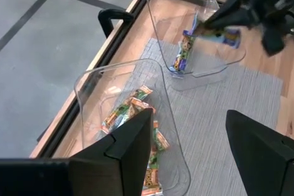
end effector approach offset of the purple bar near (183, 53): 42 centimeters.
